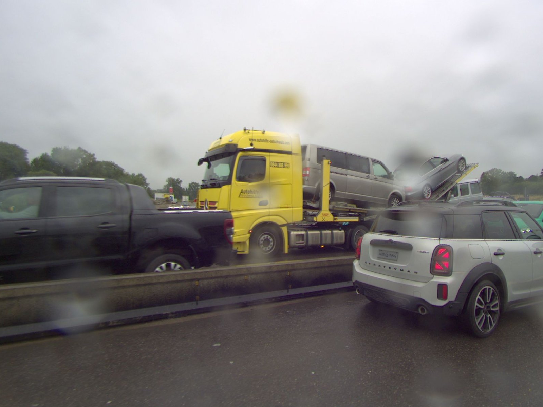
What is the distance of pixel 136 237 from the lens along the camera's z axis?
16.2 feet

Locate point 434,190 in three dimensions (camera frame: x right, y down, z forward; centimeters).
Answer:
(694, -54, 1390)

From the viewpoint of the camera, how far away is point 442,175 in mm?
14032

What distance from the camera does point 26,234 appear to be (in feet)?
14.2

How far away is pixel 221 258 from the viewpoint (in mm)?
5865

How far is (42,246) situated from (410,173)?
44.7 ft

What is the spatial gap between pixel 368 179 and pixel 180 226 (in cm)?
798

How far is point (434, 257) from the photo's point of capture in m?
3.53

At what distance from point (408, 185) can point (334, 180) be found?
4.05m

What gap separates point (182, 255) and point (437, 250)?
3.81 meters

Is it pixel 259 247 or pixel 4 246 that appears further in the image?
pixel 259 247

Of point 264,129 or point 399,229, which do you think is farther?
point 264,129

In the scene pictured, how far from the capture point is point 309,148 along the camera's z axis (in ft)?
33.5

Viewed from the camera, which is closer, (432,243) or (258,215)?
(432,243)

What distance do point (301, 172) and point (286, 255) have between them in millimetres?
2444

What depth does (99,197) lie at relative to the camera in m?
4.90

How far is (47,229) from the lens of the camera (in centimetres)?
450

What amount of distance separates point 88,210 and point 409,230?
13.9 feet

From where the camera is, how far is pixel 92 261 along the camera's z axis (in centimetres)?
471

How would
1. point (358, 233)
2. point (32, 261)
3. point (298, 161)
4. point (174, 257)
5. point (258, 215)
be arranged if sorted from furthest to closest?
1. point (298, 161)
2. point (258, 215)
3. point (174, 257)
4. point (32, 261)
5. point (358, 233)

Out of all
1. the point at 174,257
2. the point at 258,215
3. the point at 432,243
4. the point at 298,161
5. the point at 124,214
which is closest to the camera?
the point at 432,243

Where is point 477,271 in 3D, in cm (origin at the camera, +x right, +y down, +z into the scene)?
(242, 77, 380)

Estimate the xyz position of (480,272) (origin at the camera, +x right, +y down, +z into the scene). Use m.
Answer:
(2.47, 0.78, 3.83)
